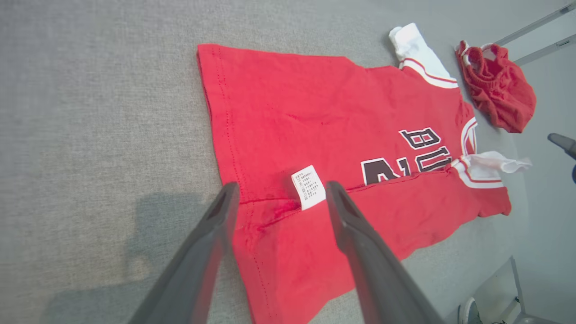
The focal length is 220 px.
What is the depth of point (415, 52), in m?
0.302
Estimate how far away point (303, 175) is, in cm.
17.5
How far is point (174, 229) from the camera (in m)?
0.149
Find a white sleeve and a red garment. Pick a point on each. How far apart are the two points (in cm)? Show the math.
White sleeve: pixel (416, 56), depth ≈ 30.0 cm
Red garment: pixel (502, 93), depth ≈ 38.8 cm
Offset in the image plane ≈ 21.7 cm
Depth offset = 38.8 - 30.0 = 8.8 cm
Total distance = √(offset in the image plane² + depth offset²) = √(21.7² + 8.8²) = 23.4 cm
